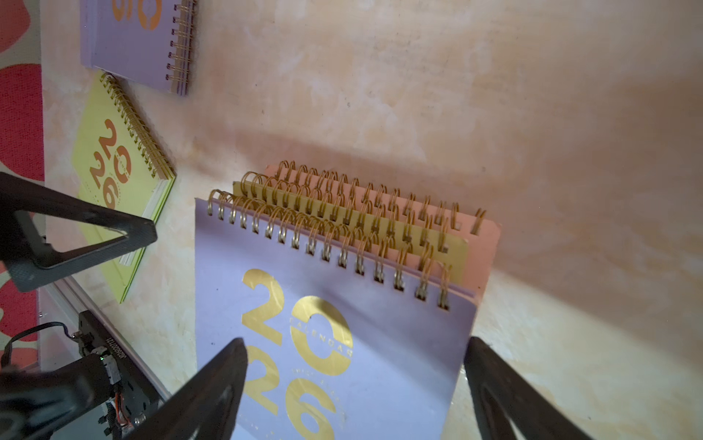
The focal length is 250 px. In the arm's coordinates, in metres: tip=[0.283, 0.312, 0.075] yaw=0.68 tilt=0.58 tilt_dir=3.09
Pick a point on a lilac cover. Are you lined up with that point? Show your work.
Lilac cover: at (391, 393)
Where the gripper would land: (366, 338)
Offset right in the picture ≈ 0.011 m
Offset up in the picture ≈ -0.021 m
Picture right, in the arm's axes = (cos(yaw), sin(yaw)) = (cos(0.68), sin(0.68)) = (0.778, 0.629)
Picture up, in the arm's axes = (-sin(yaw), cos(yaw)) = (-0.629, 0.778)
Move = offset right × picture right + offset up × picture up = 0.011 × (0.778, 0.629) + (-0.021) × (-0.629, 0.778) = (0.022, -0.009) m
Goal = tip + move = (0.283, 0.312) + (0.022, -0.009) = (0.305, 0.303) m
Distance to move = √(0.022² + (-0.009)²) = 0.024 m
Lined up (within 0.02 m)? 0.024 ≥ 0.02, so no
